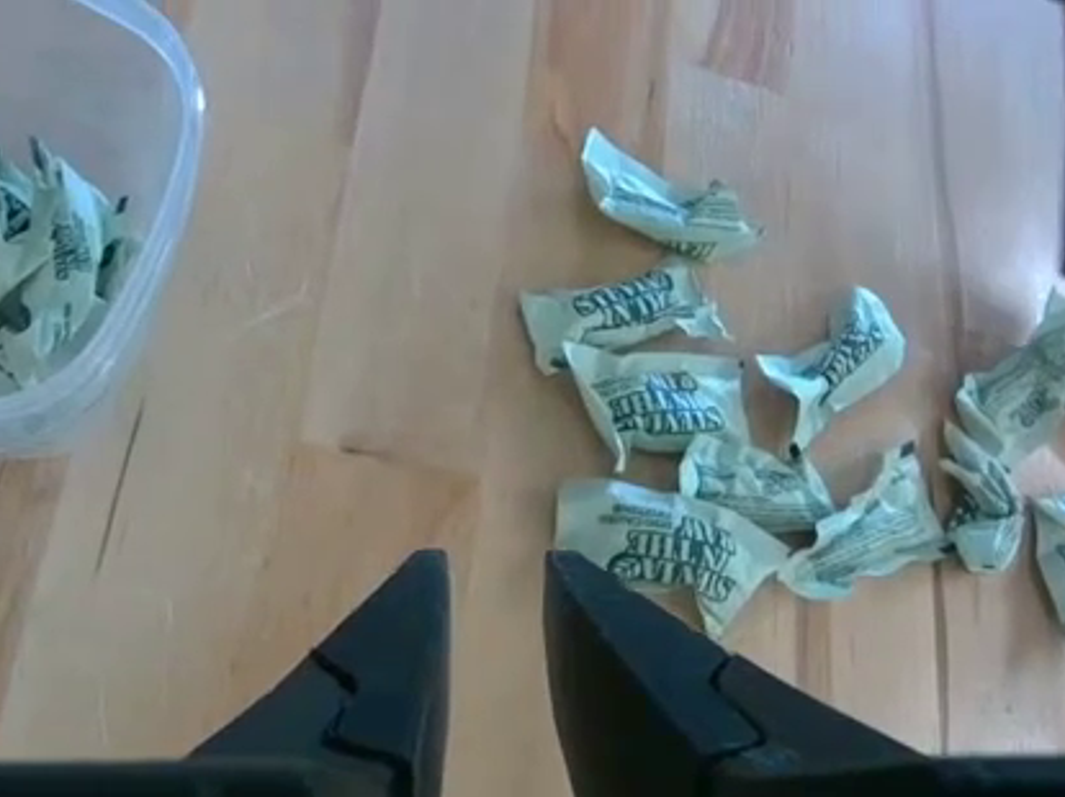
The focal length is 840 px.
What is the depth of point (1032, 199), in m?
0.278
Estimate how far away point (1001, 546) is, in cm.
22.1
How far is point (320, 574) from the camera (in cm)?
18.3
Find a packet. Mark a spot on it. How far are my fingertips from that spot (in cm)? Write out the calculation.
Where the fingertips would meet: at (516, 600), depth ~ 10.9 cm
Packet: at (664, 538), depth ~ 19.1 cm
Forward = object depth - fingertip depth = 19.1 - 10.9 = 8.2 cm
Right of the fingertips ~ 4.2 cm
Down from the fingertips ~ 0.0 cm
Distance = sqrt(forward**2 + right**2 + down**2) = sqrt(8.2**2 + 4.2**2 + 0.0**2) = 9.2 cm
